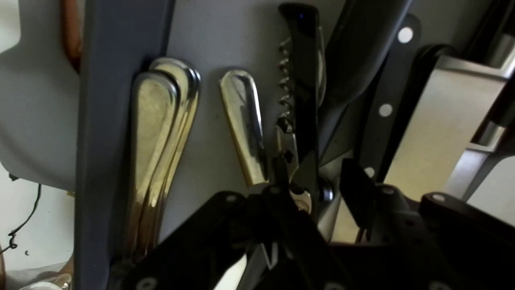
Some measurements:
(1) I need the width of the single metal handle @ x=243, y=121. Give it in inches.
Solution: approximately 0.7 in
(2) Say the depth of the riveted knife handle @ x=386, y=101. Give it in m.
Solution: approximately 0.161 m
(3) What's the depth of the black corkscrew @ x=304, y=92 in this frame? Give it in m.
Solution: approximately 0.153 m
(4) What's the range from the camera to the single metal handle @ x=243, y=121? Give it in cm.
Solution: approximately 16.9 cm
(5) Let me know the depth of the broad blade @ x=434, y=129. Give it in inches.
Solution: approximately 6.4 in
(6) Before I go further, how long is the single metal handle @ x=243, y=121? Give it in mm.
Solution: approximately 72 mm
